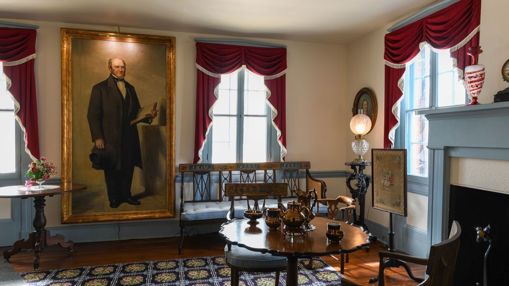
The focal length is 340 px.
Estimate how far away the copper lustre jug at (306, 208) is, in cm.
279.3
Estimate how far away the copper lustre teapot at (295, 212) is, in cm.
256.8
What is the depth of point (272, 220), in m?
2.73
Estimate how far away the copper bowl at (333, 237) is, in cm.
244.5
